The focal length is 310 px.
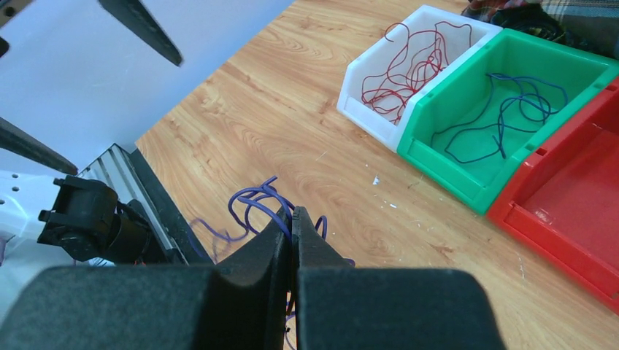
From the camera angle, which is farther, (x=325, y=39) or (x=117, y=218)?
(x=325, y=39)

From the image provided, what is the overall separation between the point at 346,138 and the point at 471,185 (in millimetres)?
192

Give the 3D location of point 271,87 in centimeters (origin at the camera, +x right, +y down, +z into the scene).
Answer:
(-6.5, -16.2, 59.1)

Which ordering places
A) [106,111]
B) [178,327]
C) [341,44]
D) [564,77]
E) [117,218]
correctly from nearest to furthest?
[178,327], [564,77], [117,218], [341,44], [106,111]

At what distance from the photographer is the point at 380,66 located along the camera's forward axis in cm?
43.6

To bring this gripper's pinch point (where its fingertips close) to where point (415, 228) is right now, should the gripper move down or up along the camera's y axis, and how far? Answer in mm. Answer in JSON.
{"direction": "down", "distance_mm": 43}

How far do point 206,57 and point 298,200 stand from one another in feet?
1.534

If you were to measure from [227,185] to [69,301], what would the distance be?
1.563 feet

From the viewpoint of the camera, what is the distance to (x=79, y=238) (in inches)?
14.56

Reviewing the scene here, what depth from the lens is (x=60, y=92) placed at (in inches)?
23.03

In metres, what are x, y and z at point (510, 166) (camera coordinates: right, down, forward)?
(0.183, -0.006, 0.279)

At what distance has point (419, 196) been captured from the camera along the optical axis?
37.3cm

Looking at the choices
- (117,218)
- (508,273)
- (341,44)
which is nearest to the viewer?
(508,273)

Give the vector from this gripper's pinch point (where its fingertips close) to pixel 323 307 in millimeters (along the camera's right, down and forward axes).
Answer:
(8, -6, -118)

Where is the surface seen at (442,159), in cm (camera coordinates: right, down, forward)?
(14.6, -1.5, 33.6)

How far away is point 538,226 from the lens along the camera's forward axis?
270mm

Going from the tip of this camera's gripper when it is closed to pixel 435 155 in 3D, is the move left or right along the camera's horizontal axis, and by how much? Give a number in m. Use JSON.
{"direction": "right", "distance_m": 0.147}

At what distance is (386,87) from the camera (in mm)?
461

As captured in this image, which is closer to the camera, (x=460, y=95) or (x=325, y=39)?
(x=460, y=95)

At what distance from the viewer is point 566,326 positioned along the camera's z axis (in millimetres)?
264

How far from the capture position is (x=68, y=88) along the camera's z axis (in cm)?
58.8

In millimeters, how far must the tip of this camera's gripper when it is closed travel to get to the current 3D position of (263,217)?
298

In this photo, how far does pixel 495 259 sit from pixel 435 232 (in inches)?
2.41

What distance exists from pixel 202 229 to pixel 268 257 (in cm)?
41.5

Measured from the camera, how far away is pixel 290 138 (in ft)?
1.645

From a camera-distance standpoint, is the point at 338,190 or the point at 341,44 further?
the point at 341,44

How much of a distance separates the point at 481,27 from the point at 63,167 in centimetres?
43.3
